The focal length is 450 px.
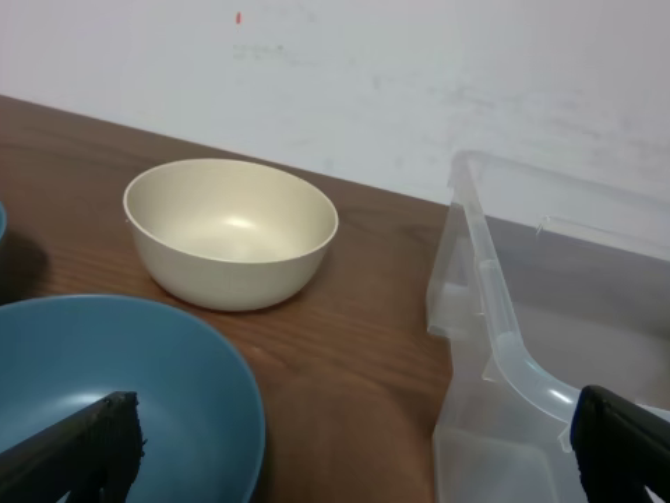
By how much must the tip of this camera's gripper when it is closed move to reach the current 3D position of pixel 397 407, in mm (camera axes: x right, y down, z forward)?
(41, 73, 214)

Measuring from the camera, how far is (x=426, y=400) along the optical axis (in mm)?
319

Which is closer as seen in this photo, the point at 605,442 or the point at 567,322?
the point at 605,442

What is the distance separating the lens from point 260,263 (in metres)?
0.316

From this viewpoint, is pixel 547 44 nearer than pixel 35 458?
No

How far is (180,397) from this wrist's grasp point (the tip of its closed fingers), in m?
0.200

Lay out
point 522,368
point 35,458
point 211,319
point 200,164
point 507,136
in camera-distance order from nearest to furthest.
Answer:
1. point 35,458
2. point 522,368
3. point 211,319
4. point 200,164
5. point 507,136

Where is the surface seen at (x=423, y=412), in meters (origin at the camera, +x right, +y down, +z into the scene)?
(0.061, 0.111, 0.309)

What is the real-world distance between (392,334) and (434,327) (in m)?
0.039

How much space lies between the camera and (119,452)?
88 mm

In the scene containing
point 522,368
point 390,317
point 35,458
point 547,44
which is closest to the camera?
point 35,458

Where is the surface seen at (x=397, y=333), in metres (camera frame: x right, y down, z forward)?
(0.051, 0.067, 0.374)

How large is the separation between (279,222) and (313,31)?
244 millimetres

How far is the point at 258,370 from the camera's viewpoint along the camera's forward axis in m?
0.312

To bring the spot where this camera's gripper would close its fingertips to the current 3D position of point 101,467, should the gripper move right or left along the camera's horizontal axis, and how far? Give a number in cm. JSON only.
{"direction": "left", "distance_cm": 4.4}

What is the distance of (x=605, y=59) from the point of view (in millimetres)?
494

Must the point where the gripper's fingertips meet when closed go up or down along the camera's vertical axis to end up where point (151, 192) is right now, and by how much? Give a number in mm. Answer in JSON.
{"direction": "up", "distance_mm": 84}

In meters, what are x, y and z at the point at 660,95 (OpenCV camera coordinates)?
(0.373, -0.178, 0.504)

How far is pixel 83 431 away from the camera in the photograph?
0.077m

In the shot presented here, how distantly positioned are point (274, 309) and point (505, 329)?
22.3cm

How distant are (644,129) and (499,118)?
171mm

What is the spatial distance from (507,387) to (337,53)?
1.535ft

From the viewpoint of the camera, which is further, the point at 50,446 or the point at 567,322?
the point at 567,322

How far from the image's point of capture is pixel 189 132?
607 mm

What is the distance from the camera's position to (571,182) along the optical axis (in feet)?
1.224

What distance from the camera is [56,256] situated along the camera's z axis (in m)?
0.371

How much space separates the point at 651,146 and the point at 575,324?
27.1 centimetres
